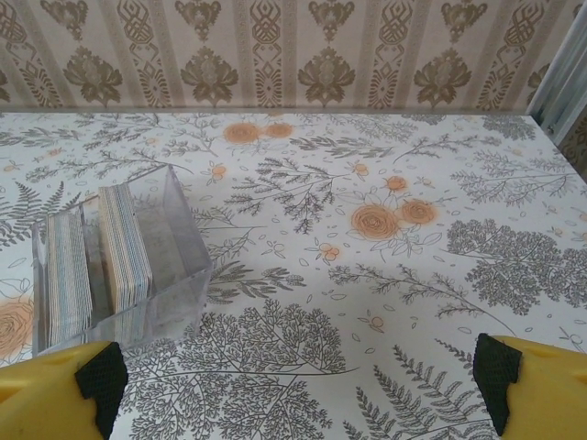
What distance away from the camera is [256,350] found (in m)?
0.23

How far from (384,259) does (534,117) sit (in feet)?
1.08

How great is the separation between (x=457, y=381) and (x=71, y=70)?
1.656 ft

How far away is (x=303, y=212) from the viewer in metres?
0.31

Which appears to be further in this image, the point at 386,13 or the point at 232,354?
the point at 386,13

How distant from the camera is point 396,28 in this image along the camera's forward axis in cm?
39.2

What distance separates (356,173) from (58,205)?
0.28 metres

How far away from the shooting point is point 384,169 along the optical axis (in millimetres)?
354

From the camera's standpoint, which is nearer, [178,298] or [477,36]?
[178,298]

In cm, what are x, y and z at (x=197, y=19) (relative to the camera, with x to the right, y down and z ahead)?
(-10.7, -21.7, 38.4)

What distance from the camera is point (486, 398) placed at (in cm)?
9.0

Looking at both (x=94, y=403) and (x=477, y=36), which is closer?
(x=94, y=403)

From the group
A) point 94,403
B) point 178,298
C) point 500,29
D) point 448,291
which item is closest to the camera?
point 94,403

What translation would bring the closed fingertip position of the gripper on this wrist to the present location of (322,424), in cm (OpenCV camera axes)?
(1.4, 8.1, 10.9)

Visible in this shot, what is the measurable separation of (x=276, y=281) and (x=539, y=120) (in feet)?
1.33

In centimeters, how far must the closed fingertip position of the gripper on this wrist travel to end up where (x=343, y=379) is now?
14.3

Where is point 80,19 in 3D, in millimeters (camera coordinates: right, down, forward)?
(-234, -217, 383)

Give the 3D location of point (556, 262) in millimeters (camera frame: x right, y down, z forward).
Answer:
(205, 34, 279)

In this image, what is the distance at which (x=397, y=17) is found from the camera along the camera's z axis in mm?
383

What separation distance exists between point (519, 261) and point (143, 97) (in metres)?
0.45

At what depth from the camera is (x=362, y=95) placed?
17.65 inches

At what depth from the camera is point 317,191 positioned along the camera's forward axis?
0.33 metres

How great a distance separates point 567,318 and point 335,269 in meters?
0.17

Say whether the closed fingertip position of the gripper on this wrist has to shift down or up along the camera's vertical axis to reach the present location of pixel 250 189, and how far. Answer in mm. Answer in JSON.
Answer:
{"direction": "up", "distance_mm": 64}

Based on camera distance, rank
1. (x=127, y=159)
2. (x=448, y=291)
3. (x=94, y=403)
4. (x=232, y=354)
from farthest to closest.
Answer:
1. (x=127, y=159)
2. (x=448, y=291)
3. (x=232, y=354)
4. (x=94, y=403)

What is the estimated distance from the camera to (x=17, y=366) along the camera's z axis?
0.250ft

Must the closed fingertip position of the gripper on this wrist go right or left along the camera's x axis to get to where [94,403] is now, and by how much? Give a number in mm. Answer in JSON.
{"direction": "left", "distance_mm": 47}
